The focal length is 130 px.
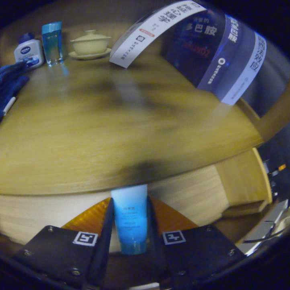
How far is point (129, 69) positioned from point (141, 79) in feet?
0.139

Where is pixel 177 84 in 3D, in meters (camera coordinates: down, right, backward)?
(-0.106, 0.051, -0.176)

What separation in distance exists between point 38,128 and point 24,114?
4.2 centimetres

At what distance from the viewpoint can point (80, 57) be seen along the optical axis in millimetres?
175

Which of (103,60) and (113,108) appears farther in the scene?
(103,60)

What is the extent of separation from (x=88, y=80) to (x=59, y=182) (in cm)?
14.8

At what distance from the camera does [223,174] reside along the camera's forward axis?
0.715 ft

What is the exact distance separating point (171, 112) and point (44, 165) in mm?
129

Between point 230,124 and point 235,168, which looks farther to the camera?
point 235,168

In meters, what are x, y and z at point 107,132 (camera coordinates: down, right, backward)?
(-0.012, -0.030, -0.103)

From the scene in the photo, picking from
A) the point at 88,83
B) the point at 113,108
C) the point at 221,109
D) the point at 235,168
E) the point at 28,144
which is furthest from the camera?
the point at 235,168

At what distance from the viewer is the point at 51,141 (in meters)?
0.087

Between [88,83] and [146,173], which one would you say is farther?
[88,83]

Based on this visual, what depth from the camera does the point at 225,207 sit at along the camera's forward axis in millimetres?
200

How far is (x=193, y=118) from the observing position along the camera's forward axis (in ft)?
0.441

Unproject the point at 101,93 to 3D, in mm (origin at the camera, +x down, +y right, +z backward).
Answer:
(-66, -47, -131)

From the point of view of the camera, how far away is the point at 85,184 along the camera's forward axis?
7.7 centimetres

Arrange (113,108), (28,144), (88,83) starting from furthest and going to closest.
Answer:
(88,83) > (113,108) > (28,144)

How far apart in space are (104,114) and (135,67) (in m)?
0.144

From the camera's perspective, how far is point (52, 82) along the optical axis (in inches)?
5.32

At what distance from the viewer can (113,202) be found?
0.127m

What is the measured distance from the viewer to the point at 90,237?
55mm

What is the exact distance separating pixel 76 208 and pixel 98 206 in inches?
3.11
